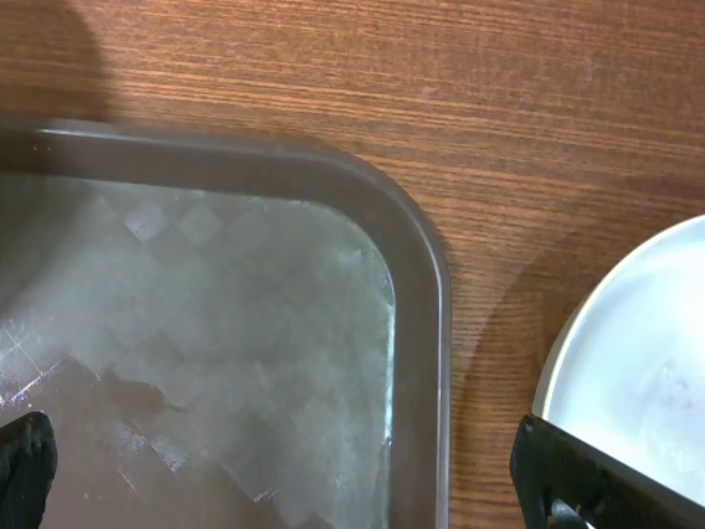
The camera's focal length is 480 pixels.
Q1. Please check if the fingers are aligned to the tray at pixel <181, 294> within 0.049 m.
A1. Yes

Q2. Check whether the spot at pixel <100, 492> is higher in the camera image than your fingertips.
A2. No

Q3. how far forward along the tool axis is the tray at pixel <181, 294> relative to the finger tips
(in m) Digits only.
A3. 0.067

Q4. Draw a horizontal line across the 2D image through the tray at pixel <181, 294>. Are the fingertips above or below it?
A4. Below

